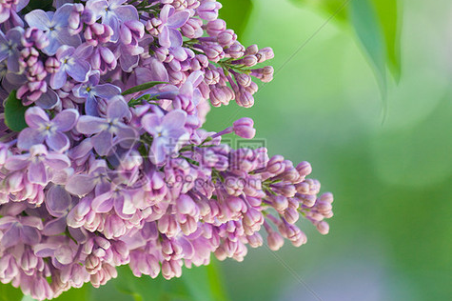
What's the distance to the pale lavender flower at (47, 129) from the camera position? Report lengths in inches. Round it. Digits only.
11

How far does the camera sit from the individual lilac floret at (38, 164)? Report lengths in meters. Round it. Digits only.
0.29

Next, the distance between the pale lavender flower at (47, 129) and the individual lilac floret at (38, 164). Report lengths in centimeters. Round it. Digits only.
1

